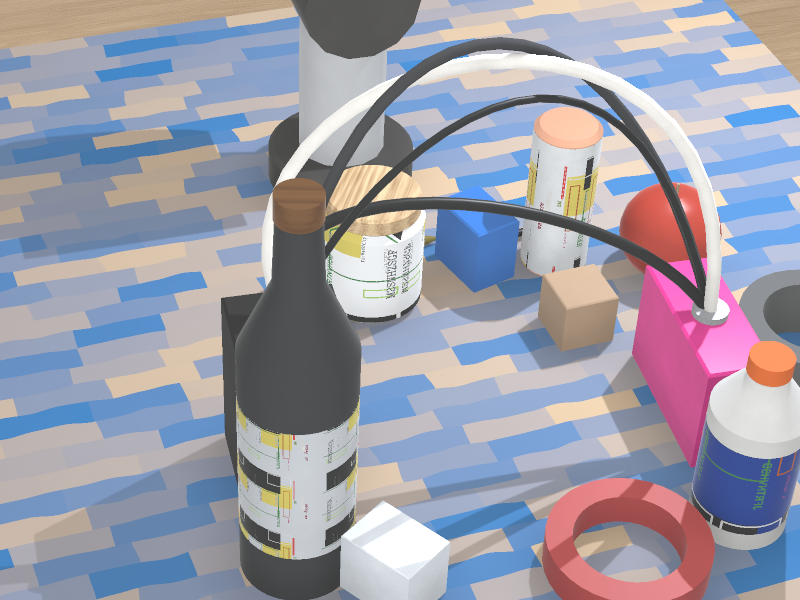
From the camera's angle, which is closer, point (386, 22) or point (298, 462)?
point (298, 462)

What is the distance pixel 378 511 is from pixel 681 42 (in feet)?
2.39

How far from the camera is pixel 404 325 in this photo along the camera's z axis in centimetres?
139.5

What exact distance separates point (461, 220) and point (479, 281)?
52mm

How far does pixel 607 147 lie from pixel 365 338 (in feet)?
1.10

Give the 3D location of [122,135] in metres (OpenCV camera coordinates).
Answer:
(-0.241, -0.143, 1.573)

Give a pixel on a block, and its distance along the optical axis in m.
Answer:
(393, 558), 1.146 m

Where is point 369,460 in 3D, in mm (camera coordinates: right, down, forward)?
(-22, 113, 1281)

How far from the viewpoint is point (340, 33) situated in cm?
138.9

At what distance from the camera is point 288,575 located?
1.17 metres

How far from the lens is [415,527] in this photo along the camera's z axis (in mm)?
1167

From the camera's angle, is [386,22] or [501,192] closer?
[386,22]

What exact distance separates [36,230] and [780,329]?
596mm

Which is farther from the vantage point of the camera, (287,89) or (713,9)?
(713,9)

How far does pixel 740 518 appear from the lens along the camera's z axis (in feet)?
3.97

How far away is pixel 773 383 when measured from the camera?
1157mm

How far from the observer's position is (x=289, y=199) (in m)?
1.01

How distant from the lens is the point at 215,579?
3.908 ft
